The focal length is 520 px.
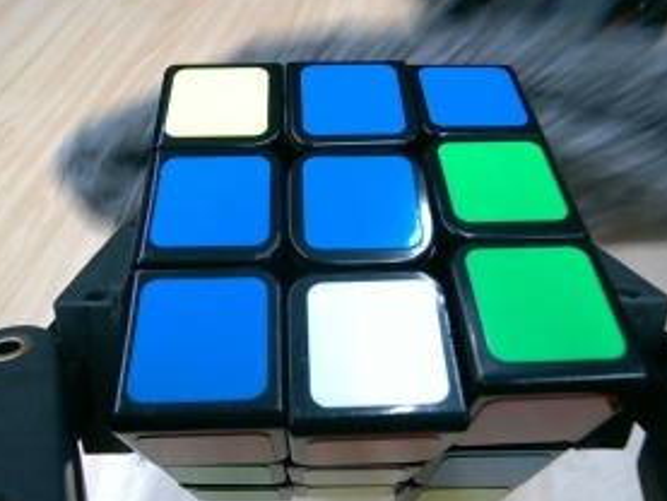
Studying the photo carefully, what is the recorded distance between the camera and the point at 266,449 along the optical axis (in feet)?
0.229

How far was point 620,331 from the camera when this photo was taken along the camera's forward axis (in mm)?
69

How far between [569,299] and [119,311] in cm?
6.3

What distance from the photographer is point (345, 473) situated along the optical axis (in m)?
0.080

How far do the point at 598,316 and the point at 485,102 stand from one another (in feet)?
0.136

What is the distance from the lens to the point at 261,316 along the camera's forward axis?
2.73 inches

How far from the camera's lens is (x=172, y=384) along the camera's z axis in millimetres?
64

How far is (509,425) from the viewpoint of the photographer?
2.84 inches

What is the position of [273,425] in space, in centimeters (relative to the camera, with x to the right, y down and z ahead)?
(-0.7, 2.1, 6.3)

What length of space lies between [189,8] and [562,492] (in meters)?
0.408

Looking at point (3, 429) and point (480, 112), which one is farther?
point (480, 112)

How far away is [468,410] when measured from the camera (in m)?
0.067

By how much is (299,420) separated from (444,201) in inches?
1.52

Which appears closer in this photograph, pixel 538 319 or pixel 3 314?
pixel 538 319

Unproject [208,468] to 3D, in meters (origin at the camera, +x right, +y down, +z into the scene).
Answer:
(-0.019, 0.033, 0.076)

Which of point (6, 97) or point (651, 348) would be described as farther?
point (6, 97)

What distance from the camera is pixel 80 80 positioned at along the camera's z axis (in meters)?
0.368

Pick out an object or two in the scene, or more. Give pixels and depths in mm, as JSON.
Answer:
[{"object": "puzzle cube", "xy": [359, 222], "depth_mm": 78}]
